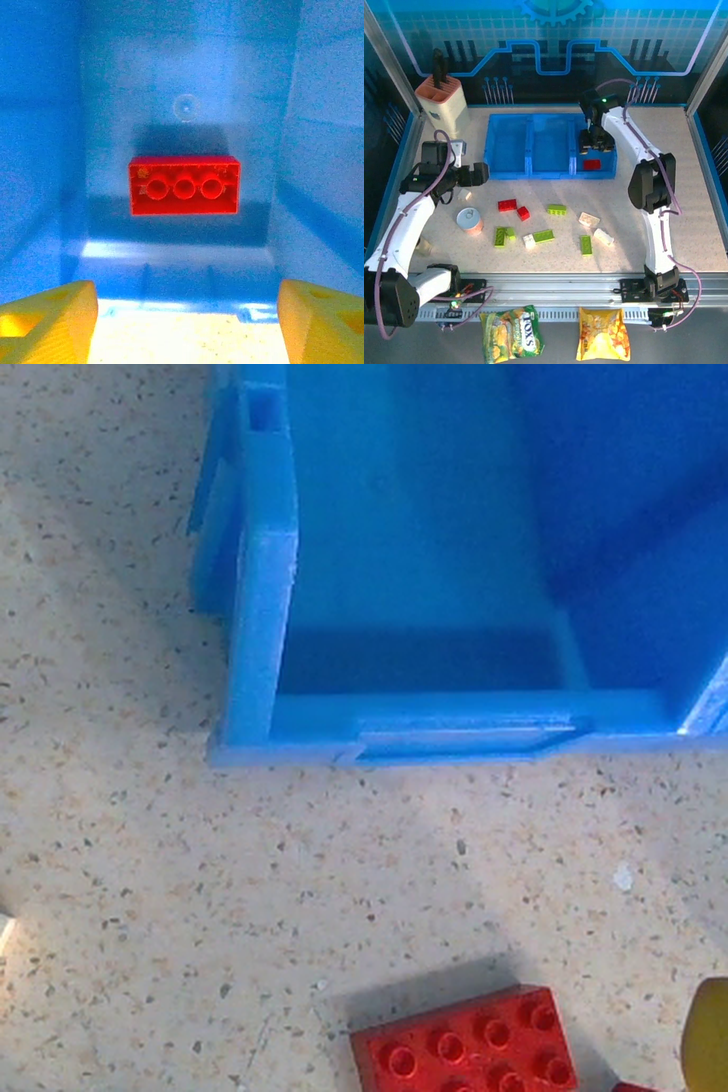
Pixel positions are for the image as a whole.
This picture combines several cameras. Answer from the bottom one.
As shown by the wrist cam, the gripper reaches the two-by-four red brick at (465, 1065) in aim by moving down.
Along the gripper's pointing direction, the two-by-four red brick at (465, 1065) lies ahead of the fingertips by eleven centimetres.
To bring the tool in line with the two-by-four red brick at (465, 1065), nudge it right.
